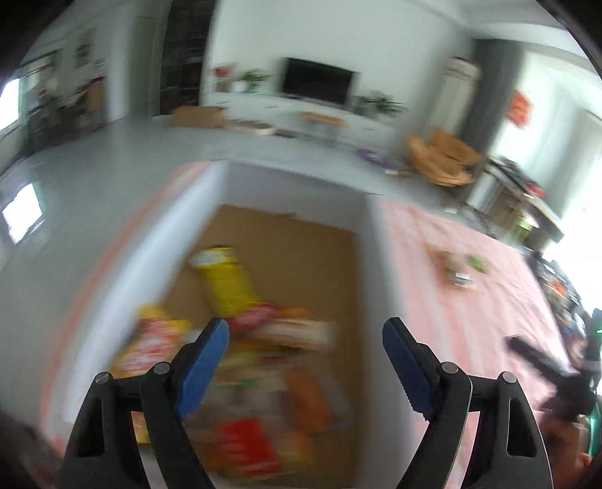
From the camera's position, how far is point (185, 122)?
6.879 feet

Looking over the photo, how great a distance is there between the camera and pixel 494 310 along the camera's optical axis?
42.1 centimetres

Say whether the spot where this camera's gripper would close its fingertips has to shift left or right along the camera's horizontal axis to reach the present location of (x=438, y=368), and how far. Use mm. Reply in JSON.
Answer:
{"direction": "right", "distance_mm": 49}

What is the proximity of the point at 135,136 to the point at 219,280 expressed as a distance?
2.905 meters

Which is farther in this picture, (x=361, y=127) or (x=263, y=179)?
(x=361, y=127)

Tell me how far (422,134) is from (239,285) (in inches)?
121.98

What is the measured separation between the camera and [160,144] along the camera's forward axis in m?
1.827

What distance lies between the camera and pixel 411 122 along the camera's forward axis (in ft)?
7.617

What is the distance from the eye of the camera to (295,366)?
0.253 m

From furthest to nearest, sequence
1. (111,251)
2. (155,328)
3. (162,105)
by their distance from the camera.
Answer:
1. (162,105)
2. (111,251)
3. (155,328)

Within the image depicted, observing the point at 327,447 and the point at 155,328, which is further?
the point at 155,328

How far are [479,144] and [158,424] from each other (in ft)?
9.755

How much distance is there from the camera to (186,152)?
5.761 ft

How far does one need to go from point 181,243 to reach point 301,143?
7.496ft

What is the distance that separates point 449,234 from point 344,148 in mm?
2164

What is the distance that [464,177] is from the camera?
1607 millimetres

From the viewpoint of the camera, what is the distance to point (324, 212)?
43.0 cm

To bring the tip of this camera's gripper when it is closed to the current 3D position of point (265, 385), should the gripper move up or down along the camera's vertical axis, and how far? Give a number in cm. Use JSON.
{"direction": "down", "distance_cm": 10.3}

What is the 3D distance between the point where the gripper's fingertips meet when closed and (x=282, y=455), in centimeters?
14.2

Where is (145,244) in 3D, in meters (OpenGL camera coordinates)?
(-0.187, 0.017, -0.228)

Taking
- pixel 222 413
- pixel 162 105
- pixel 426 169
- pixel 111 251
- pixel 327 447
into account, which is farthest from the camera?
pixel 162 105

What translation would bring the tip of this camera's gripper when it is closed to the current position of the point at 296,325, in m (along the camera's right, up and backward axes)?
(-0.008, -0.044, -0.138)

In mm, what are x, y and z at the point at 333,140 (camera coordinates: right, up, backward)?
(353, 1412, -2498)

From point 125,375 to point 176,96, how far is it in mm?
3251

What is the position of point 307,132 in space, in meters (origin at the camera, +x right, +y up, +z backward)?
(0.053, 1.477, -2.447)

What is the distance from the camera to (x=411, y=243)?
1.688ft
